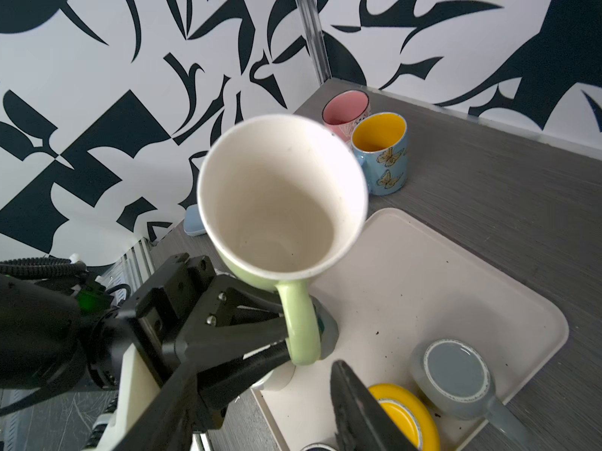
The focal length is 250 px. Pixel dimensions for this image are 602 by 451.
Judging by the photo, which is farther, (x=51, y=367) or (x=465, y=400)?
(x=465, y=400)

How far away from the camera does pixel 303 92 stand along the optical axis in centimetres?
81.3

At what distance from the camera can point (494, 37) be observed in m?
0.464

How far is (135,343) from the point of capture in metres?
0.128

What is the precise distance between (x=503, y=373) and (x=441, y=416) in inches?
3.46

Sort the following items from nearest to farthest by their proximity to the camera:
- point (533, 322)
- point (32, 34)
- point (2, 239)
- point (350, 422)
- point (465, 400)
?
1. point (350, 422)
2. point (465, 400)
3. point (533, 322)
4. point (32, 34)
5. point (2, 239)

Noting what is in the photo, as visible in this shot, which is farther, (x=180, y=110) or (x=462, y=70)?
(x=180, y=110)

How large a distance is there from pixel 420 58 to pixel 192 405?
0.681 metres

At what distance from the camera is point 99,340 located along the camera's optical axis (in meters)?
0.147

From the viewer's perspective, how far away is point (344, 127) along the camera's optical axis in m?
0.482

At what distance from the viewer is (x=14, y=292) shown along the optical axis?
0.382 ft

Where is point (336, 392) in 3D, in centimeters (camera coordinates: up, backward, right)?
(-5.3, -8.9, 1.1)

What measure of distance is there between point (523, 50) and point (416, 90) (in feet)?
0.645

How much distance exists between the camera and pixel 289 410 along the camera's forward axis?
381mm

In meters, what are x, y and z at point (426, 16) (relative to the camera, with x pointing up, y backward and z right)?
(0.359, -0.511, 0.224)

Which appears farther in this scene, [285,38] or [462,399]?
[285,38]

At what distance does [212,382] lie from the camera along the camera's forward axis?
0.142 metres

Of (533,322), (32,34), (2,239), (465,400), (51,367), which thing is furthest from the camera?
(2,239)

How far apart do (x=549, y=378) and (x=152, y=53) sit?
2.666ft

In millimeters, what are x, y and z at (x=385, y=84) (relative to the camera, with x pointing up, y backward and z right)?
(331, -679, 204)

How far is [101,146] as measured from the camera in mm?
529

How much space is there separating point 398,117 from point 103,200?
69.0 centimetres

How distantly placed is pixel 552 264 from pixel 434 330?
170 mm
